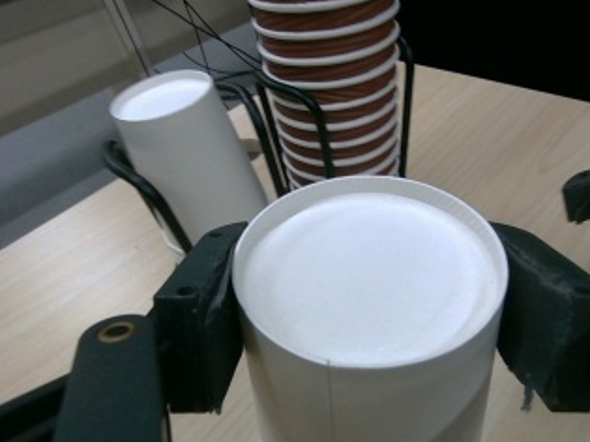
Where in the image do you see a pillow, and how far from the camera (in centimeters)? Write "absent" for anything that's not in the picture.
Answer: absent
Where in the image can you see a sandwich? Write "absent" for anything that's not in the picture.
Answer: absent
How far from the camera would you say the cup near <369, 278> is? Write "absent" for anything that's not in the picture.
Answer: ~8.2 centimetres
